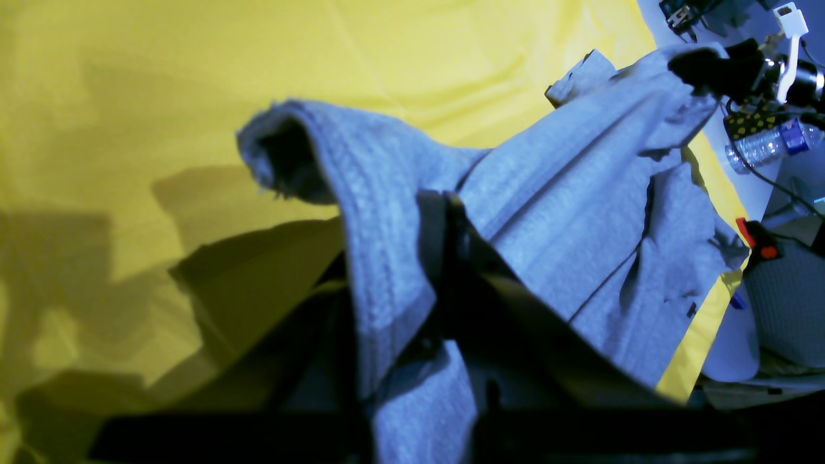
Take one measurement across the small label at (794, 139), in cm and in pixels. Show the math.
Actual size: about 6.3 cm
Endpoints: (787, 121), (799, 152)
Apparent size = sqrt((799 - 787)^2 + (152 - 121)^2) = 33 px
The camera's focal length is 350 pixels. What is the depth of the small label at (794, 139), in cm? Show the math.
Depth = focal length * actual size / apparent size = 350 * 6.3 / 33 = 66.8 cm
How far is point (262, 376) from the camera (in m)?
0.057
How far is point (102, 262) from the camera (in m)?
0.162
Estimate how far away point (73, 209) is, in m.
0.160
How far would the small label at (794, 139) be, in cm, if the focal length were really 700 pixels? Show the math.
Depth = focal length * actual size / apparent size = 700 * 6.3 / 33 = 133.6 cm
